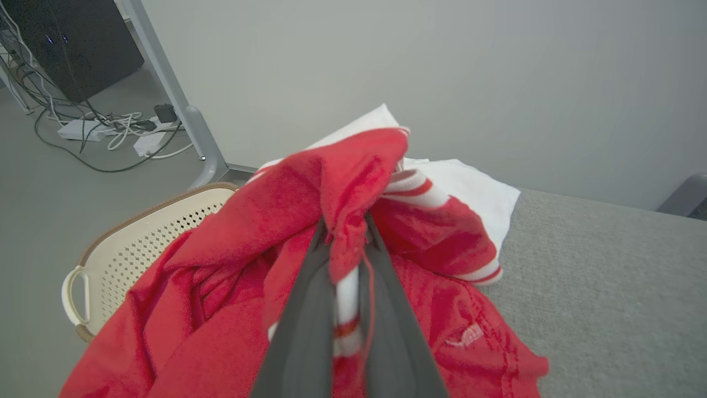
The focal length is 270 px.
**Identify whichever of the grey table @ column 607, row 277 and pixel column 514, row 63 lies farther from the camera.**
Pixel column 514, row 63.

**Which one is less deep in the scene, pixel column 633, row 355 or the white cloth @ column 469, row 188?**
pixel column 633, row 355

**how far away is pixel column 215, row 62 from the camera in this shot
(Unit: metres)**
Estimated at 0.546 m.

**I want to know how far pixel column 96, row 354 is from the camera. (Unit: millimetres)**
138 mm.

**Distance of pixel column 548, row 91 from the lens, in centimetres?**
Depth: 38.0 cm.

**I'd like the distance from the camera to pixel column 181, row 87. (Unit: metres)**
Approximately 0.627 m.

